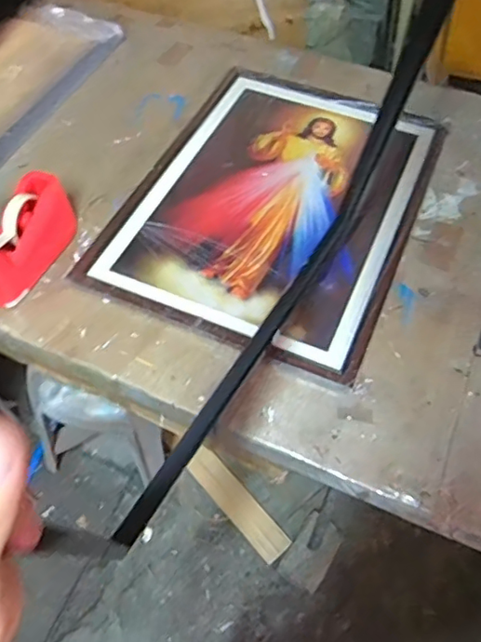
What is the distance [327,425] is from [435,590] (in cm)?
91.1

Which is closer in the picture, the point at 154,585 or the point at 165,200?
the point at 165,200

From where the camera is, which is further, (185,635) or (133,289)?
(185,635)

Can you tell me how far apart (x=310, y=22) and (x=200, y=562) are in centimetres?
165.2

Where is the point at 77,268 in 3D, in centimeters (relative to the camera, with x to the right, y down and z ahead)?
(-26.1, -8.4, 90.7)

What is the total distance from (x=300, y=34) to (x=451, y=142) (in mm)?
962

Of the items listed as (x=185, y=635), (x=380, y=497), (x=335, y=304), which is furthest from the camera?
(x=185, y=635)

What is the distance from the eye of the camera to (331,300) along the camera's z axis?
872 mm

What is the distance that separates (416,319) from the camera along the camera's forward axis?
0.89m

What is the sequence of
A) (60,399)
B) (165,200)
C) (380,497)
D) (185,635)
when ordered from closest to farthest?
(380,497)
(165,200)
(60,399)
(185,635)

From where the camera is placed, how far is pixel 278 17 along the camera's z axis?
6.037ft

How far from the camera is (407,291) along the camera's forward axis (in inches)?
36.07

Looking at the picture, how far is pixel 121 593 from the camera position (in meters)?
1.42

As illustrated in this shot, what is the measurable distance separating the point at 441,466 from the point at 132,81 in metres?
1.00

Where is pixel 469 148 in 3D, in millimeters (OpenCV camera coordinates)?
(450, -339, 1121)

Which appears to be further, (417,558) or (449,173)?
(417,558)

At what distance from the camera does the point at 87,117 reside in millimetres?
1163

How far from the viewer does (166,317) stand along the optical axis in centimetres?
86.4

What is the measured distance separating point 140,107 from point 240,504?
101.0cm

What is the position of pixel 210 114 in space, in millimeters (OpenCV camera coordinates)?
(-62, -425, 1175)

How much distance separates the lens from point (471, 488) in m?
0.72

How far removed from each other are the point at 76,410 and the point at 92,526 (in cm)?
49.4

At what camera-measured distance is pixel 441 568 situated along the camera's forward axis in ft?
4.70
